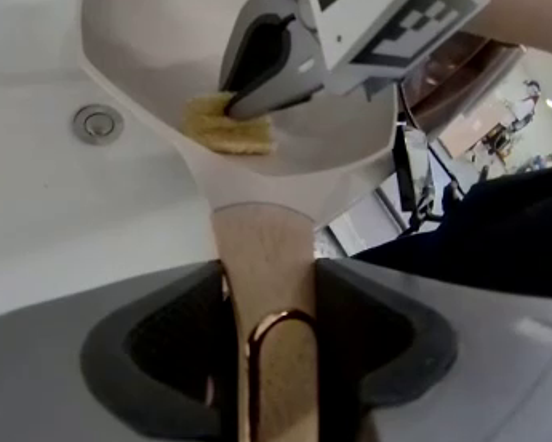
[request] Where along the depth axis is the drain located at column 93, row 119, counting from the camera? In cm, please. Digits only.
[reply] 23.7
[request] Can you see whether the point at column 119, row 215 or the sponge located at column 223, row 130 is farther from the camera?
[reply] point at column 119, row 215
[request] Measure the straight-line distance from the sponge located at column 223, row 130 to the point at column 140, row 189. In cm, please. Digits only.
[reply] 13.7
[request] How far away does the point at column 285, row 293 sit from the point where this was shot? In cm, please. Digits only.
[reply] 9.7
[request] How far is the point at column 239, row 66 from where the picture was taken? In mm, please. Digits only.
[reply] 163
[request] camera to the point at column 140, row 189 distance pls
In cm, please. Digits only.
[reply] 25.4
